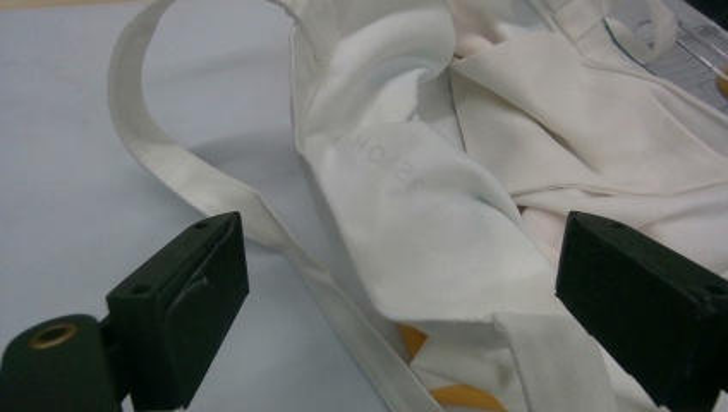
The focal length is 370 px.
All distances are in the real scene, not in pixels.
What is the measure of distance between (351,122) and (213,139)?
0.301ft

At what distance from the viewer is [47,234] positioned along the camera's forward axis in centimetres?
18.7

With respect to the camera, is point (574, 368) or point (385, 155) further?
point (385, 155)

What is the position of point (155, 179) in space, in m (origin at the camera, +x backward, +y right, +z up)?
(-0.212, -0.120, 0.015)

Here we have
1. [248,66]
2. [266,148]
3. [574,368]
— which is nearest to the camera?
[574,368]

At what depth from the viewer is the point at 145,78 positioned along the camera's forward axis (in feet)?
0.81

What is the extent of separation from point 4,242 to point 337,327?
16.9cm

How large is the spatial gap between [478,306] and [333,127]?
4.46 inches

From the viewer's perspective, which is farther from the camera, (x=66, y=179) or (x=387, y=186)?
(x=66, y=179)

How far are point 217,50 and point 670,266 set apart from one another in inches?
11.45

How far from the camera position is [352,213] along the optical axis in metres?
0.17

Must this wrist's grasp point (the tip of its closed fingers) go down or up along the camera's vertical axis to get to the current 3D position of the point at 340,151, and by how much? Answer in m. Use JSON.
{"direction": "up", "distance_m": 0.035}

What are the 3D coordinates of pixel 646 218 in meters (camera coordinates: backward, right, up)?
(-0.181, 0.138, -0.006)

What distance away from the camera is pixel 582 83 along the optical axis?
0.25 metres

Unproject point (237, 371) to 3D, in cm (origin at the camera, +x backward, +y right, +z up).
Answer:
(-17.2, -5.9, -7.7)

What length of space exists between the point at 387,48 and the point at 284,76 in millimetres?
97

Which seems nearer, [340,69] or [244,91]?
[340,69]

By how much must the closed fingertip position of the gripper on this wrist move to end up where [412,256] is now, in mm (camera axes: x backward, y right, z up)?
(-52, 12, -15)

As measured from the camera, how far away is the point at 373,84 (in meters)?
0.21

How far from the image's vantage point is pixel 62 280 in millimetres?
178

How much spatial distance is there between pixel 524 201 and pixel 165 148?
192mm

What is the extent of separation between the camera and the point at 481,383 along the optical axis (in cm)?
15.9

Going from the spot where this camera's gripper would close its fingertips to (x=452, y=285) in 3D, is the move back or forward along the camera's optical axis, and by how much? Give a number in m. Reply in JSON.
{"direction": "forward", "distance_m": 0.052}

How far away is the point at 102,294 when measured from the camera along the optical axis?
0.18 m

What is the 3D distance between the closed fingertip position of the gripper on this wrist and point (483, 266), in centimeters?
7.4

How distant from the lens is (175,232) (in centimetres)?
19.9

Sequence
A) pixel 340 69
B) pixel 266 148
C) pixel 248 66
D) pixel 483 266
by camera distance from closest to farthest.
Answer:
pixel 483 266, pixel 340 69, pixel 266 148, pixel 248 66
